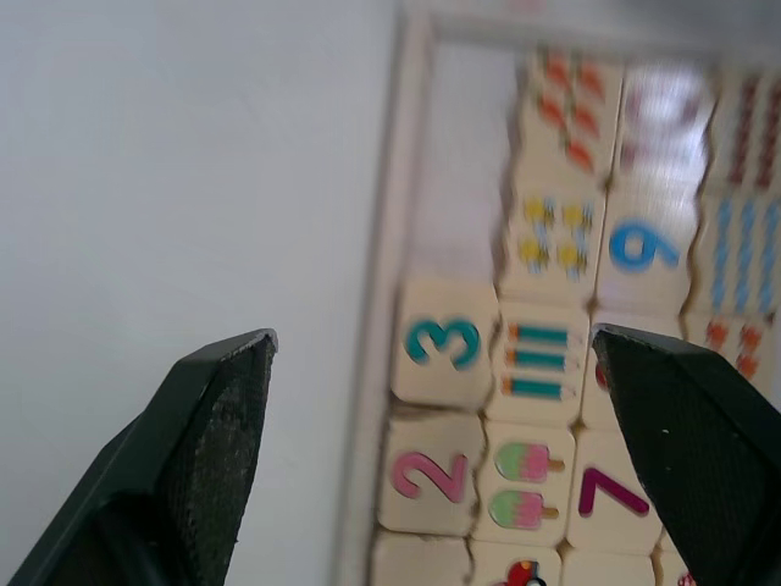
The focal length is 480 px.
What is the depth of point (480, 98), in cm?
14.2
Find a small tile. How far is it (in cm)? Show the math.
Pixel: (435, 448)
Edges: (425, 532), (439, 411)
Size in the image = √((439 - 425)² + (532 - 411)²) = 122 px
Actual size ≈ 3.6 cm
Depth = focal length · actual size / size in the image = 480 · 3.6 / 122 = 14.2 cm
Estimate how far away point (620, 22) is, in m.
0.14
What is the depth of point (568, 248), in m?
0.14
